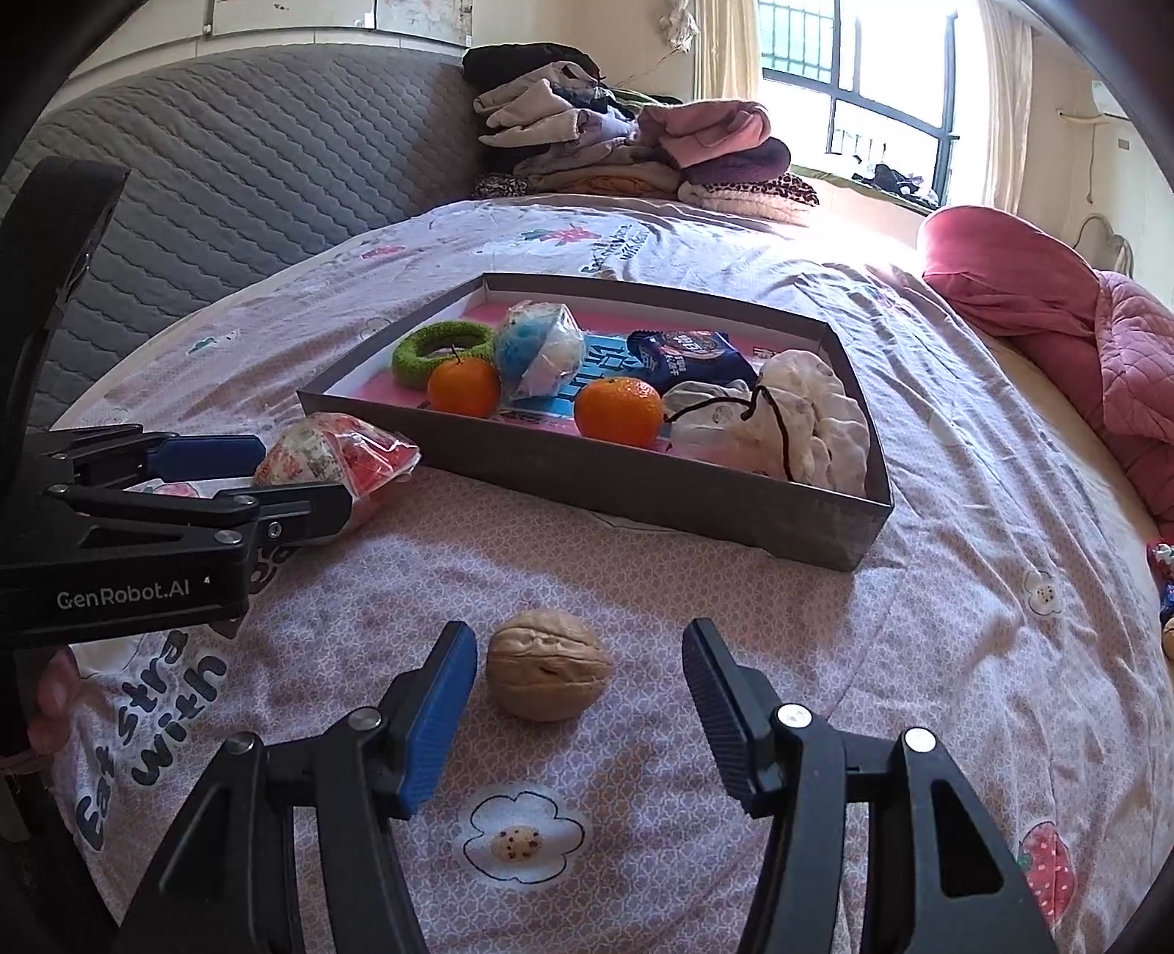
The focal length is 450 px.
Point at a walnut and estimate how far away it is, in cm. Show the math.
Position in the image: (547, 663)
Opposite edges: (485, 665), (612, 665)
Size in pixels = 612 - 485 = 127 px
Physical size: about 3.5 cm
Distance = focal length * physical size / size in pixels = 450 * 3.5 / 127 = 12.4 cm
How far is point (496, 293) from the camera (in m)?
0.37
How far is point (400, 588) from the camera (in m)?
0.15
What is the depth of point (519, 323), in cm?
21.5
